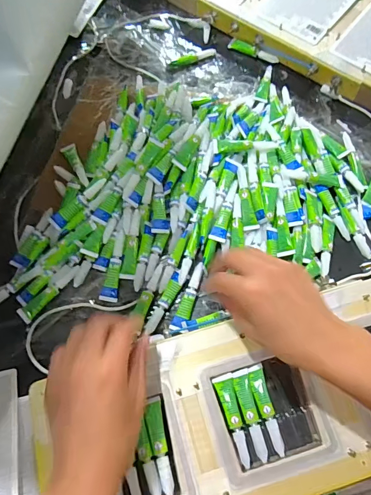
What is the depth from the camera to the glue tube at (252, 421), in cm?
36.8
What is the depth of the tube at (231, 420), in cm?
36.6
